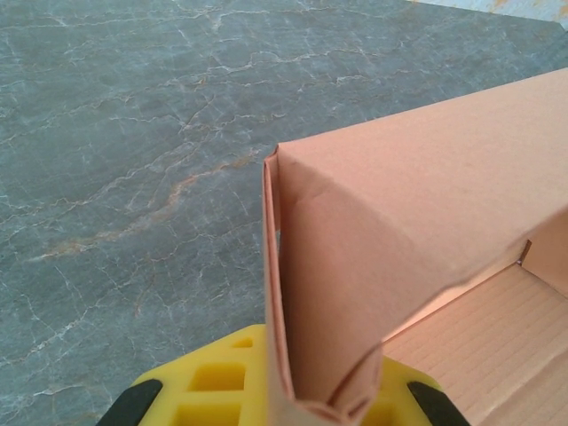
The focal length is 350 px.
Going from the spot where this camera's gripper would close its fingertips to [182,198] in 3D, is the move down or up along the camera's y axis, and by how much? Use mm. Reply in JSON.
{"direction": "up", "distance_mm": 46}

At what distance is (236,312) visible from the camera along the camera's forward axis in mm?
240

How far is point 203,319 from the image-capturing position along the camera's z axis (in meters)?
0.23

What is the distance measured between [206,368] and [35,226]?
215 mm

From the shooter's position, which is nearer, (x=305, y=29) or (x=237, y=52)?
(x=237, y=52)

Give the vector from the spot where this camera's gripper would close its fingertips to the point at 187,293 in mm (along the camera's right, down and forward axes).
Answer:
(-63, 19, 142)

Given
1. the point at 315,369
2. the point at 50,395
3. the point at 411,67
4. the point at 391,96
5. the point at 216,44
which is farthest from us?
the point at 411,67

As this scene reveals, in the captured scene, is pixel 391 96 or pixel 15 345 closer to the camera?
pixel 15 345

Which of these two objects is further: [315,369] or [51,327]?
[51,327]

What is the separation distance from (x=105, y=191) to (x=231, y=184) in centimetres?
9.2

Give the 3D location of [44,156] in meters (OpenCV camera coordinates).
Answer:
(-0.168, -0.041, 0.247)

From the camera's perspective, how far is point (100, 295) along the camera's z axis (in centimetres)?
22.1

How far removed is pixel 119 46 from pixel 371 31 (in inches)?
11.36

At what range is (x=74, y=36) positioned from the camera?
29.8cm

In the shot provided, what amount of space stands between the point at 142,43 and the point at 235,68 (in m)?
0.09

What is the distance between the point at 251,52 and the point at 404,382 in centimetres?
34.9

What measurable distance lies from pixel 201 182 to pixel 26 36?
0.19 meters

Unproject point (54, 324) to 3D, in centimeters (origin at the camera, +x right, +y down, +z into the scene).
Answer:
(-13.5, 6.6, 20.7)

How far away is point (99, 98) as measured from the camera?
28.0 cm

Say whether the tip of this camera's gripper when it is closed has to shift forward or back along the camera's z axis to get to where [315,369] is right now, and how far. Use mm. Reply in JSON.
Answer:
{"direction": "back", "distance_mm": 24}

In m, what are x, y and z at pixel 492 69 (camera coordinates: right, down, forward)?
(0.285, -0.194, 0.464)

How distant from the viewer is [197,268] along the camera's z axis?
0.24m

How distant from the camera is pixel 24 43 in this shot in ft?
0.92

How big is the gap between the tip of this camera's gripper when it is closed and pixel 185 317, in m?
0.15

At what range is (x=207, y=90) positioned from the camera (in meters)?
0.31

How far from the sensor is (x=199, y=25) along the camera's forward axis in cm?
34.6

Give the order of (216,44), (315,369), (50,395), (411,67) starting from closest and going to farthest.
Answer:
(315,369)
(50,395)
(216,44)
(411,67)
